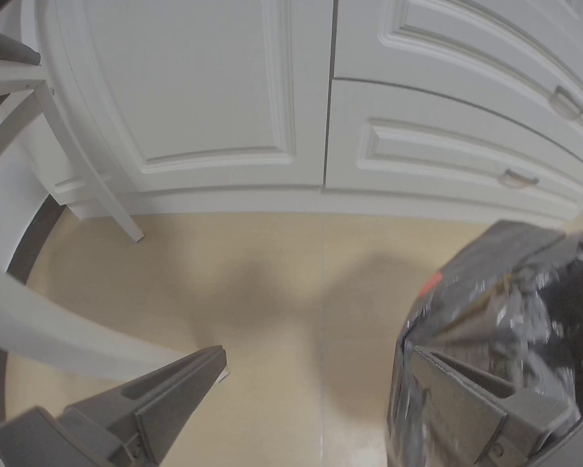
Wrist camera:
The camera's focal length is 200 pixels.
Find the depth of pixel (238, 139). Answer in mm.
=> 300 mm
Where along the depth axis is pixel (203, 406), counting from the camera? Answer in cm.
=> 23.0 cm
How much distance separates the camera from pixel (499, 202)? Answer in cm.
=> 31.0 cm
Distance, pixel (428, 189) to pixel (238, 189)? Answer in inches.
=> 14.2 in
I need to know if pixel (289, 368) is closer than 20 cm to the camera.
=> no
